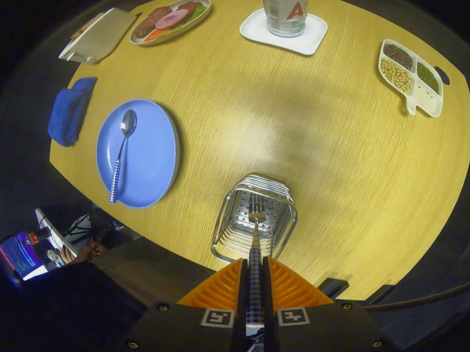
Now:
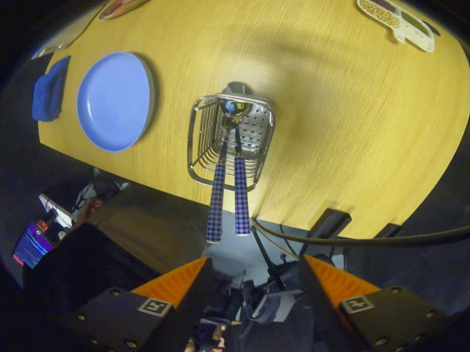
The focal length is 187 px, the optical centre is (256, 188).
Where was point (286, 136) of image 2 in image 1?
[298, 218]
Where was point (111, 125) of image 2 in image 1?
[129, 178]
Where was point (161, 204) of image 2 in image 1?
[163, 259]
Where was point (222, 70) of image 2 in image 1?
[246, 149]
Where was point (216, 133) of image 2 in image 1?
[234, 211]
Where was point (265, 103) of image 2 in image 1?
[291, 201]
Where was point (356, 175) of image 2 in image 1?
[356, 250]
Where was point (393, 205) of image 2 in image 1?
[388, 270]
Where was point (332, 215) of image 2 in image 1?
[332, 283]
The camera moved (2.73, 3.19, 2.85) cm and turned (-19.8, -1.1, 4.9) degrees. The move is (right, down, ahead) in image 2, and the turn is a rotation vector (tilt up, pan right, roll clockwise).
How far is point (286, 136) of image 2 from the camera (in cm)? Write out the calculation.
In image 1: (298, 218)
Lens distortion: too large to triangulate
Depth ≈ 24.6 cm
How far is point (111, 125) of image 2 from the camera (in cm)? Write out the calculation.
In image 1: (129, 178)
Lens distortion: too large to triangulate
Depth ≈ 24.3 cm
